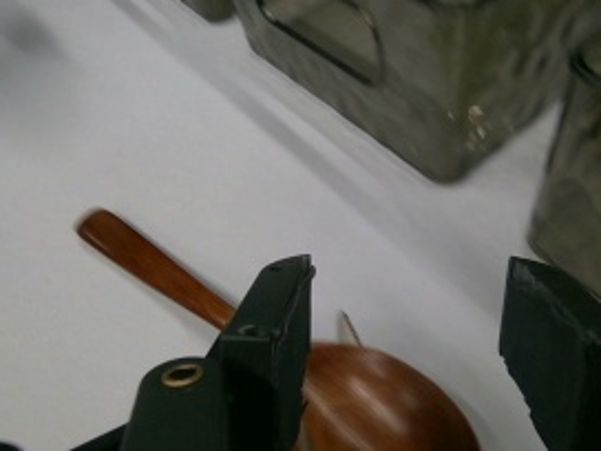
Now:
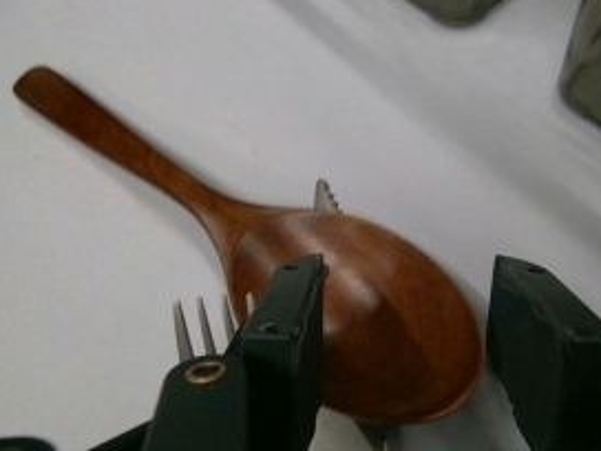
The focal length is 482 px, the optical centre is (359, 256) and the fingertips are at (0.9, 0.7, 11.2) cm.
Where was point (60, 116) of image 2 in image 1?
[118, 253]
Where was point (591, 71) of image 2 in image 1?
[549, 227]
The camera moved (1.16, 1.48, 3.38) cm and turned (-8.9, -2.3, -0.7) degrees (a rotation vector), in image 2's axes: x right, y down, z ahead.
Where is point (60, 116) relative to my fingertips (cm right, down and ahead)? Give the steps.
Match in image 1: (118, 253)
Lens distortion: small
With the camera's turn undone = (118, 253) rotated by (8.9, 2.3, 0.7) degrees = (139, 175)
Parallax in x = 139 − 60 = 79 px
Pixels from centre = 139 − 359 = -220 px
Depth = (focal length × move right − pixels from centre × move ahead) / parallax = (482 × 1.16 − (-220) × 3.38) / 79 = (559.12 − (-743.6)) / 79 = 1302.72 / 79 = 16.5 cm
Right of the camera = (x − centre x) × depth / focal length = (60 − 359) × 16.5 / 482 = -10.2 cm
Down from the camera = (y − centre y) × depth / focal length = (116 − 256) × 16.5 / 482 = -4.8 cm
Offset = (right, down, depth) − fingertips = (-10.2, -4.8, 16.5) − (0.9, 0.7, 11.2) = (-11.1, -5.5, 5.3) cm
Between the fingers? no
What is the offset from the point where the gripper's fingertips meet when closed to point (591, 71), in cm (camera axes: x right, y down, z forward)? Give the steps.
Match in image 1: (549, 227)
Lens distortion: small
With the camera's turn undone = (549, 227) rotated by (8.9, 2.3, 0.7) degrees = (577, 152)
Parallax in y = 152 − 71 = 81 px
Pixels from centre = 152 − 256 = -104 px
Depth = (focal length × move down − pixels from centre × move ahead) / parallax = (482 × 1.48 − (-104) × 3.38) / 81 = (713.36 − (-351.52)) / 81 = 1064.88 / 81 = 13.1 cm
Right of the camera = (x − centre x) × depth / focal length = (591 − 359) × 13.1 / 482 = 6.3 cm
Down from the camera = (y − centre y) × depth / focal length = (71 − 256) × 13.1 / 482 = -5.0 cm
Offset = (right, down, depth) − fingertips = (6.3, -5.0, 13.1) − (0.9, 0.7, 11.2) = (5.4, -5.7, 1.9) cm
Between the fingers? no
